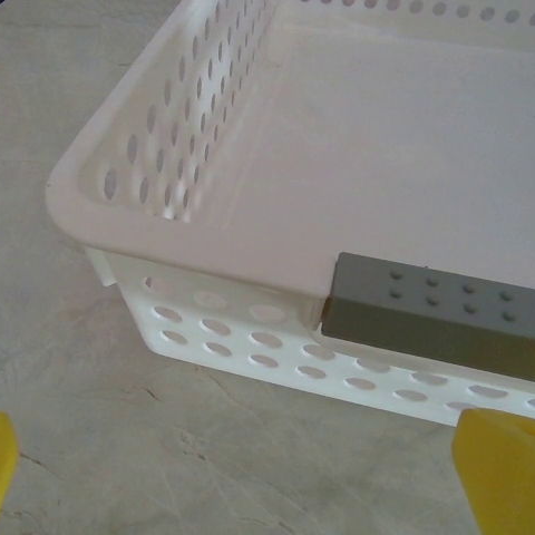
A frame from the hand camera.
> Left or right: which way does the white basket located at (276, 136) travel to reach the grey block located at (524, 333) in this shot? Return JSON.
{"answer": "right"}
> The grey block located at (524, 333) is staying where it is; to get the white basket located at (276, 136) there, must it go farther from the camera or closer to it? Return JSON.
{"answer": "closer"}
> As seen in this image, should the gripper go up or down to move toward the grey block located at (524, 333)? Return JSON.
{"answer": "up"}
